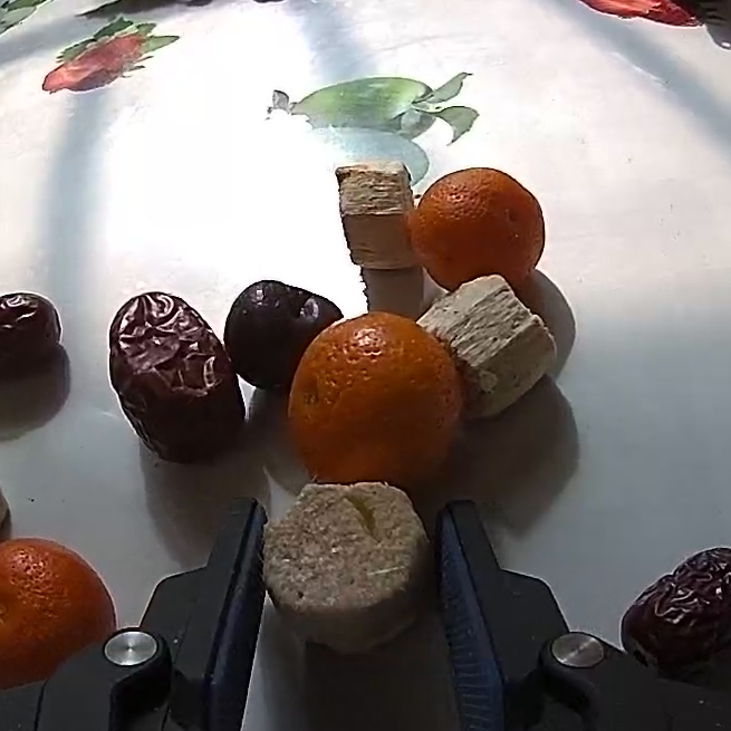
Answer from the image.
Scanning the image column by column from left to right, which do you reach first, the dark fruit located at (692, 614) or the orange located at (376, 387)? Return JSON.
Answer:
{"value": "the orange"}
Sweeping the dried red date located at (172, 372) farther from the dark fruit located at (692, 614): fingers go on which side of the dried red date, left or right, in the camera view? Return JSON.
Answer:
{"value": "right"}
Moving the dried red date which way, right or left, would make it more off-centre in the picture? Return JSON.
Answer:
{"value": "left"}
